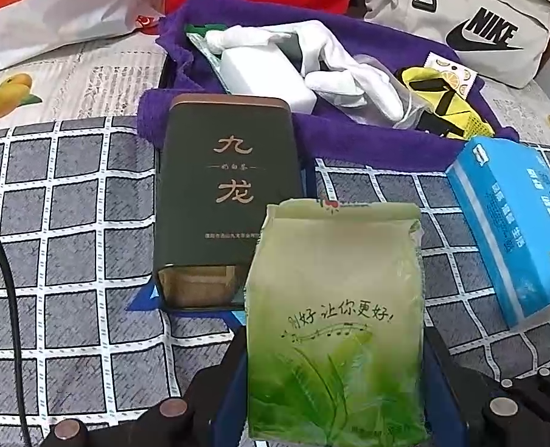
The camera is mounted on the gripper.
- Could you figure out which of the point at (391, 25) and the point at (215, 311) is farther away?
= point at (391, 25)
- The point at (266, 323) — depth in cm? Number only.
= 10.0
- Can you tell me which is farther away, the point at (400, 29) or the point at (510, 87)?
= point at (510, 87)
- am i right that the point at (469, 32) is further from camera than the point at (405, 236)
True or false?
= True
